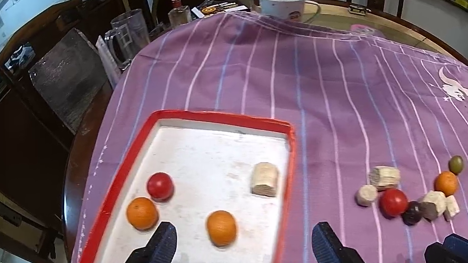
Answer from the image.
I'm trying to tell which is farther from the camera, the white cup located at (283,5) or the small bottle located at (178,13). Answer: The small bottle.
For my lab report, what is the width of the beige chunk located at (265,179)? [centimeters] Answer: 3.0 cm.
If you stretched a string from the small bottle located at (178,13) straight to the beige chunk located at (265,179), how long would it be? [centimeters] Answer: 56.1 cm.
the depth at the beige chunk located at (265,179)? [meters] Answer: 0.244 m.
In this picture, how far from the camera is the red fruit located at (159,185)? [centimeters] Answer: 25.0 cm.
